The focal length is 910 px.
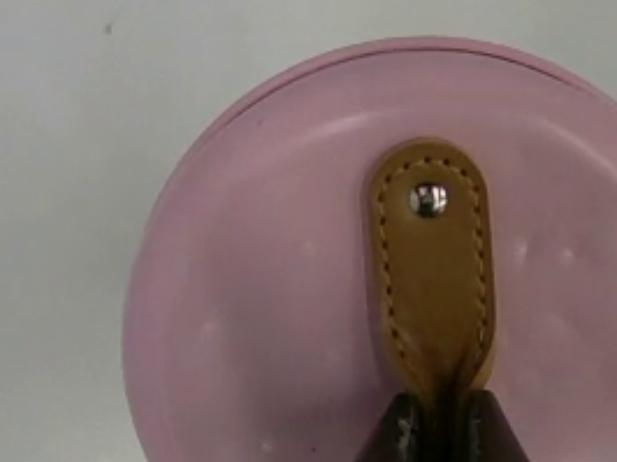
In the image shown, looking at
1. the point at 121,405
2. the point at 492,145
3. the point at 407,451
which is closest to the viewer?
the point at 407,451

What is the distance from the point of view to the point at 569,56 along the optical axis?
1.436 ft

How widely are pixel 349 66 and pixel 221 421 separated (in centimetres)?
6.3

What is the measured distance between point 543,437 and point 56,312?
0.315 metres

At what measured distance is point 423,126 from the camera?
5.72 inches

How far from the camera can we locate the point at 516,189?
0.475 ft

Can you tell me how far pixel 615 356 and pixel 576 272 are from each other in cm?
1.7

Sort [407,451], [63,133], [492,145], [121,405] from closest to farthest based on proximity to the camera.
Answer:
[407,451]
[492,145]
[121,405]
[63,133]

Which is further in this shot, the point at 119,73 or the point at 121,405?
the point at 119,73

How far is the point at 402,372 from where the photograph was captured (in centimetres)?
14.5

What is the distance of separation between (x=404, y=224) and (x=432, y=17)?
0.323 meters

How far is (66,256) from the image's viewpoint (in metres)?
0.432

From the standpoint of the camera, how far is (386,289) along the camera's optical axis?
0.145 m

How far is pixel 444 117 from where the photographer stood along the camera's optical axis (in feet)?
0.476

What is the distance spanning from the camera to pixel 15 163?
44.2cm

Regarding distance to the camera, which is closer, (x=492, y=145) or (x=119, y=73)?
(x=492, y=145)

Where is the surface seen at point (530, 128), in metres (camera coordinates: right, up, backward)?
(0.036, 0.016, -0.144)

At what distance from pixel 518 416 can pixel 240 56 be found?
1.065 ft

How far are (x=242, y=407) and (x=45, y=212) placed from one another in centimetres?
30.2

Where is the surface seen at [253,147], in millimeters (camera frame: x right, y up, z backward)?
(-8, 13, -151)

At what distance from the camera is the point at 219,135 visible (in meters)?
0.154

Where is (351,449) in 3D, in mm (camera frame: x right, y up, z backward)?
(8, -38, -157)

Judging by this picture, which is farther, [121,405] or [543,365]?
[121,405]
